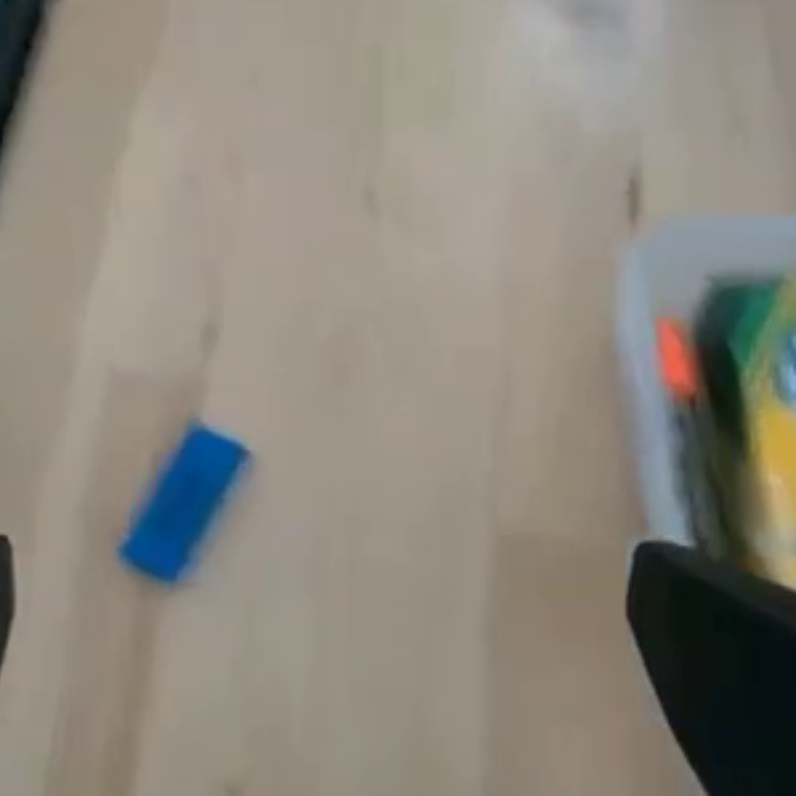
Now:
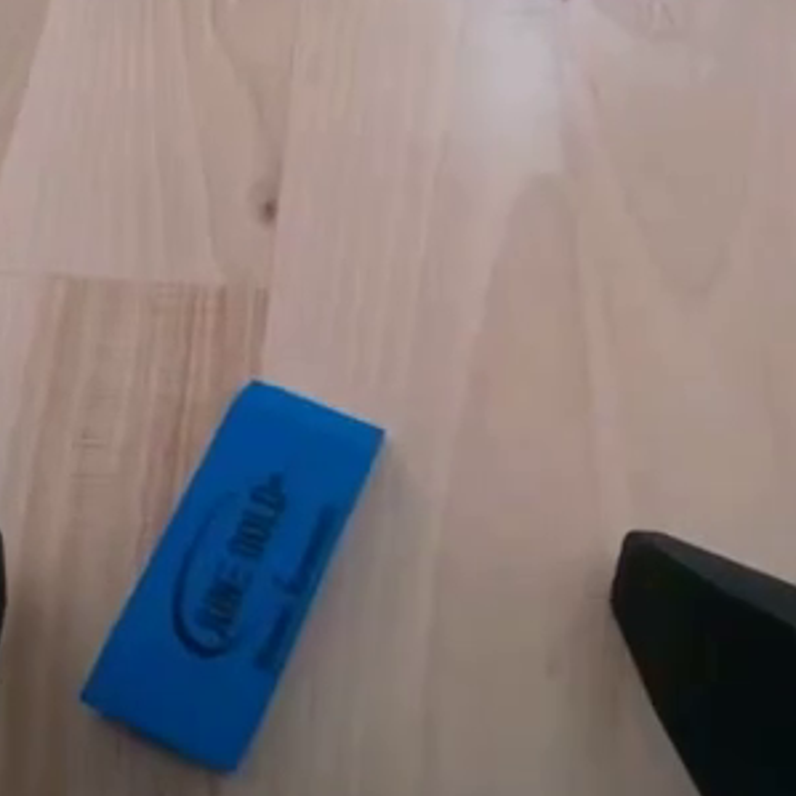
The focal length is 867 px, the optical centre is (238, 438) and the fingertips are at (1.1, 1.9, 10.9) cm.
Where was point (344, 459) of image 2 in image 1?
[226, 462]
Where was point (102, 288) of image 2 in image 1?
[131, 377]
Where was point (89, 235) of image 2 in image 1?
[126, 344]
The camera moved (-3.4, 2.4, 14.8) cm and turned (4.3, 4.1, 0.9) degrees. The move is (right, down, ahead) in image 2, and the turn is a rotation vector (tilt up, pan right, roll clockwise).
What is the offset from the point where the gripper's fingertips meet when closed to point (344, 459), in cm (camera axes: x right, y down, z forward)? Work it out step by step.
Match in image 1: (226, 462)
Lens distortion: small
Without the rotation = (226, 462) rotated by (-4.3, -4.1, -0.9) degrees = (164, 528)
Parallax in x = 164 - 344 = -180 px
Pixels from centre = 164 - 238 = -74 px
Depth = (focal length * move right - pixels from centre * move ahead) / parallax = (867 * (-3.4) - (-74) * 14.8) / (-180) = (-2947.8 - (-1095.2)) / (-180) = -1852.6 / (-180) = 10.3 cm
Right of the camera = (x - centre x) * depth / focal length = (344 - 238) * 10.3 / 867 = 1.3 cm
Down from the camera = (y - centre y) * depth / focal length = (459 - 438) * 10.3 / 867 = 0.2 cm
From the fingertips = (right, down, depth) - fingertips = (1.3, 0.2, 10.3) - (1.1, 1.9, 10.9) = (0.2, -1.7, -0.6) cm
Between the fingers? maybe
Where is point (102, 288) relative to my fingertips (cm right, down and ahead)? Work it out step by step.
Match in image 1: (131, 377)
Lens distortion: small
Without the rotation = (131, 377) rotated by (-4.3, -4.1, -0.9) degrees = (67, 444)
Parallax in y = 444 - 288 = 156 px
Pixels from centre = 444 - 438 = 6 px
Depth = (focal length * move down - pixels from centre * move ahead) / parallax = (867 * 2.4 - 6 * 14.8) / 156 = (2080.8 - 88.8) / 156 = 1992 / 156 = 12.8 cm
Right of the camera = (x - centre x) * depth / focal length = (102 - 238) * 12.8 / 867 = -2.0 cm
Down from the camera = (y - centre y) * depth / focal length = (288 - 438) * 12.8 / 867 = -2.2 cm
From the fingertips = (right, down, depth) - fingertips = (-2.0, -2.2, 12.8) - (1.1, 1.9, 10.9) = (-3.1, -4.1, 1.9) cm
Between the fingers? no
